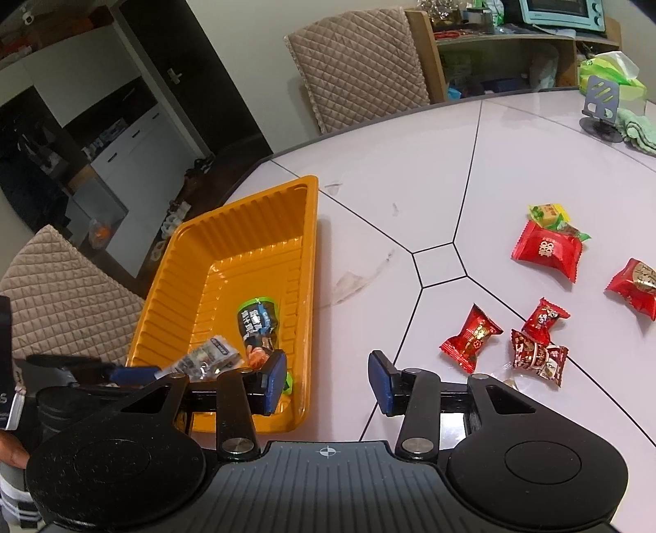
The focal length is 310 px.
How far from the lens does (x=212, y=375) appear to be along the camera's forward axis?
0.27 m

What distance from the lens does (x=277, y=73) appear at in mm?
1094

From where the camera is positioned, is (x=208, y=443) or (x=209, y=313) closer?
(x=208, y=443)

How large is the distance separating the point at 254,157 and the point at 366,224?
245.2 cm

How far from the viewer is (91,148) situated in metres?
1.66

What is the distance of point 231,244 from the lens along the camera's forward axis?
398mm

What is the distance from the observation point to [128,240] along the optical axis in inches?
73.09

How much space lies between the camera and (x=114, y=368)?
0.732ft

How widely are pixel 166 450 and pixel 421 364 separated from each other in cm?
21.9

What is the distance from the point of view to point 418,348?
9.71 inches

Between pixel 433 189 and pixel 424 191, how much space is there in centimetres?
1.2

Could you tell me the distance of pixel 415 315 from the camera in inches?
10.47

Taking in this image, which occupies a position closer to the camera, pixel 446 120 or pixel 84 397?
pixel 84 397

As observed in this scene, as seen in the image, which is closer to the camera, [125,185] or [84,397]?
[84,397]

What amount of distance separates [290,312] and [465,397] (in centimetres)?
24.8

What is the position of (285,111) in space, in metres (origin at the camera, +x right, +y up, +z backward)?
(-0.197, 0.794, -1.248)

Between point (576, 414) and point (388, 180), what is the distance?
0.35 m

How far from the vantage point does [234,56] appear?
3.300 ft

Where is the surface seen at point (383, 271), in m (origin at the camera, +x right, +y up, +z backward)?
(0.056, 0.012, -0.309)

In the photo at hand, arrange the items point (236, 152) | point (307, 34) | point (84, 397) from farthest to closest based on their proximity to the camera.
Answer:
1. point (236, 152)
2. point (307, 34)
3. point (84, 397)

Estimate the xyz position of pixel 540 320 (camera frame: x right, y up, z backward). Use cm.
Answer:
(16.6, -2.9, -19.8)

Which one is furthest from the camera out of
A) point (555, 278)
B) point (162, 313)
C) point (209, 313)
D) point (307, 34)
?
point (307, 34)

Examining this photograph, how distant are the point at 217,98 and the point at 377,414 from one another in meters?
3.11
